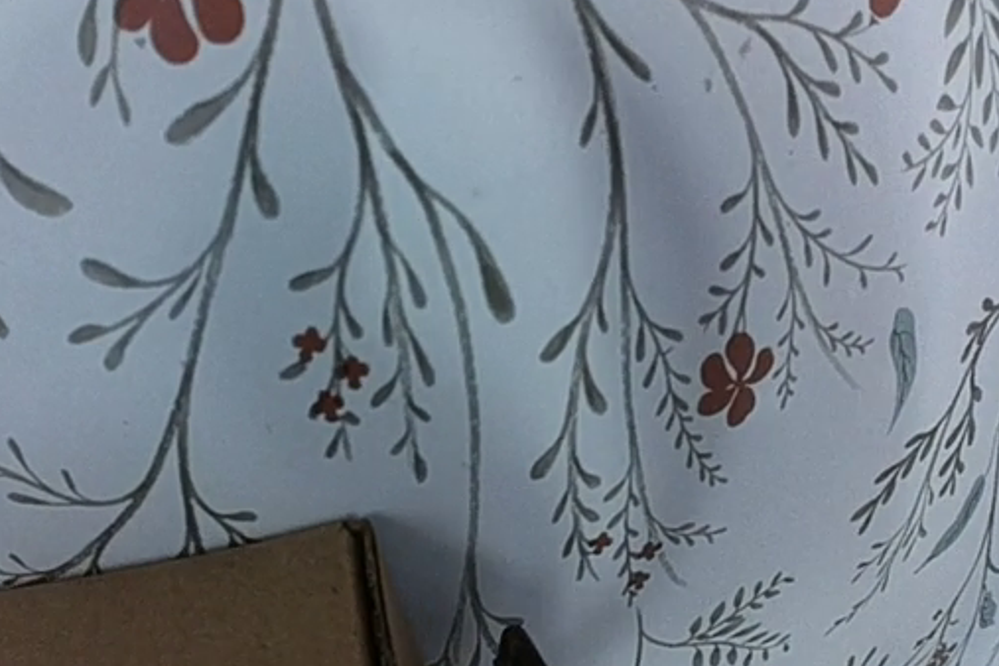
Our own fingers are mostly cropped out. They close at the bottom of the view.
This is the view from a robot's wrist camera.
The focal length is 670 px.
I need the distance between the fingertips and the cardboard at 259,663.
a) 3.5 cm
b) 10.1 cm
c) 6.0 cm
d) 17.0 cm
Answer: a)
